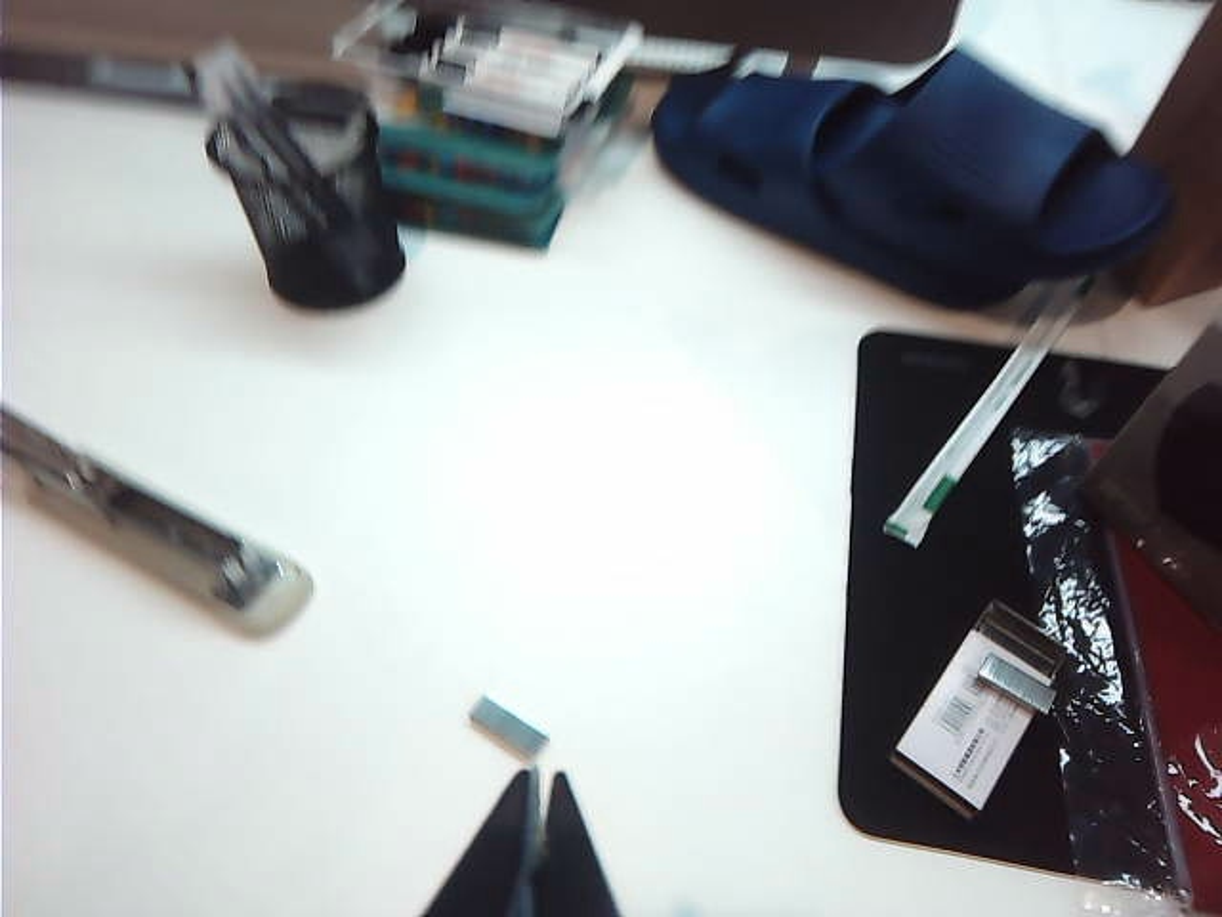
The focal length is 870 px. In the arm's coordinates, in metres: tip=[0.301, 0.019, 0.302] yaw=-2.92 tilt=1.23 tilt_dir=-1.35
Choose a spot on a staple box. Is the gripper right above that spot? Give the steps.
Staple box: at (984, 709)
Where the gripper would land: below the picture
Error right in the picture: about 0.159 m
Error up in the picture: about 0.119 m
Picture right, in the arm's axes = (cos(yaw), sin(yaw)) = (cos(-2.92), sin(-2.92)) = (-0.976, -0.220)
Picture up, in the arm's axes = (-sin(yaw), cos(yaw)) = (0.220, -0.976)
Move = error right * picture right + error up * picture up = 0.159 * (-0.976, -0.220) + 0.119 * (0.220, -0.976) = (-0.129, -0.151) m
New position = tip + move = (0.301, 0.019) + (-0.129, -0.151) = (0.172, -0.132) m
Distance to move = sqrt((-0.129)^2 + (-0.151)^2) = 0.199 m
Lined up (within 0.02 m)? 0.199 >= 0.02, so no
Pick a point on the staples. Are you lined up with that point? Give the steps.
Staples: at (510, 726)
Where the gripper would land: below the picture
Error right in the picture: about -0.039 m
Error up in the picture: about 0.111 m
Picture right, in the arm's axes = (cos(yaw), sin(yaw)) = (cos(-2.92), sin(-2.92)) = (-0.976, -0.220)
Picture up, in the arm's axes = (-sin(yaw), cos(yaw)) = (0.220, -0.976)
Move = error right * picture right + error up * picture up = -0.039 * (-0.976, -0.220) + 0.111 * (0.220, -0.976) = (0.062, -0.100) m
New position = tip + move = (0.301, 0.019) + (0.062, -0.100) = (0.363, -0.081) m
Distance to move = sqrt(0.062^2 + (-0.100)^2) = 0.118 m
Lined up (within 0.02 m)? 0.118 >= 0.02, so no
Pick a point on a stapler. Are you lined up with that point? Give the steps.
Stapler: at (155, 537)
Where the gripper would land: below the picture
Error right in the picture: about -0.208 m
Error up in the picture: about 0.188 m
Picture right, in the arm's axes = (cos(yaw), sin(yaw)) = (cos(-2.92), sin(-2.92)) = (-0.976, -0.220)
Picture up, in the arm's axes = (-sin(yaw), cos(yaw)) = (0.220, -0.976)
Move = error right * picture right + error up * picture up = -0.208 * (-0.976, -0.220) + 0.188 * (0.220, -0.976) = (0.244, -0.138) m
New position = tip + move = (0.301, 0.019) + (0.244, -0.138) = (0.545, -0.119) m
Distance to move = sqrt(0.244^2 + (-0.138)^2) = 0.280 m
Lined up (within 0.02 m)? 0.280 >= 0.02, so no
